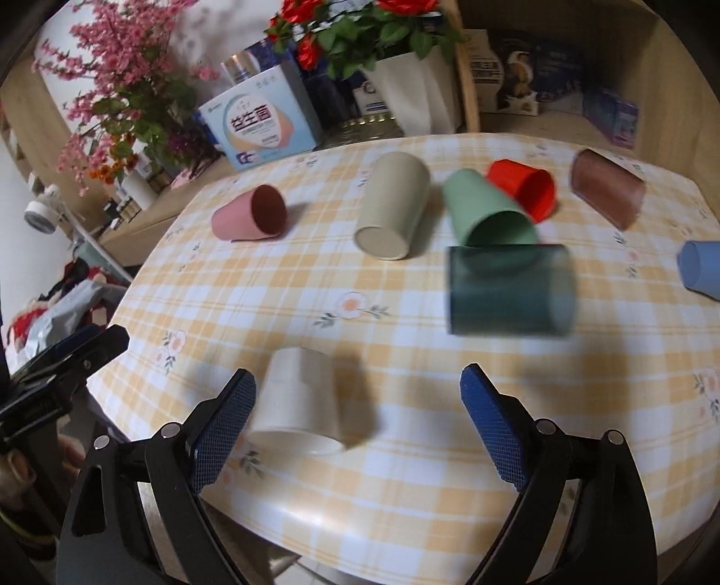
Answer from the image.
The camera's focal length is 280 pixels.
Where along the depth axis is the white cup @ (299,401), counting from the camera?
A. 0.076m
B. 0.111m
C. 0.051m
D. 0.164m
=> D.
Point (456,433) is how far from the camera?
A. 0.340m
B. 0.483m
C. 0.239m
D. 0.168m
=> D.
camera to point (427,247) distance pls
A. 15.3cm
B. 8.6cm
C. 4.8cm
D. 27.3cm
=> D.
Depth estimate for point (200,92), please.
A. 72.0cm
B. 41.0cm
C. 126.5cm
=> A.
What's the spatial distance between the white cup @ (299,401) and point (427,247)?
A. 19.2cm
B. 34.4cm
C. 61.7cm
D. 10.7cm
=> A.
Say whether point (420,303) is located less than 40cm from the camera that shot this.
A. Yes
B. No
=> A.
